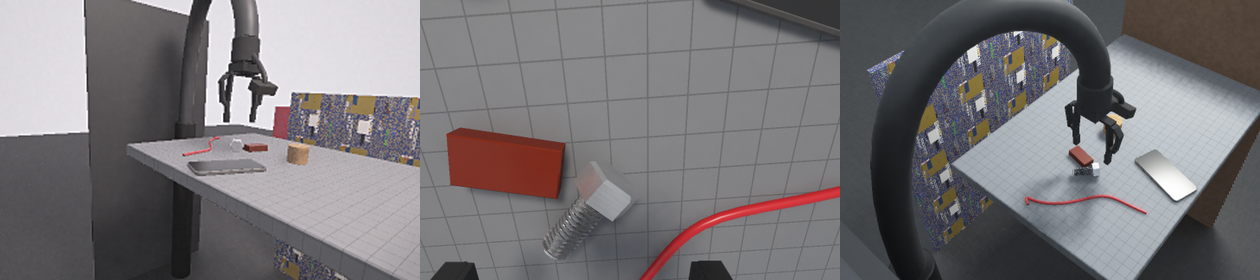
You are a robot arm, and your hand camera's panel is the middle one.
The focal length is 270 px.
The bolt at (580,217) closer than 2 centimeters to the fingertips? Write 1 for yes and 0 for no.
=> 0
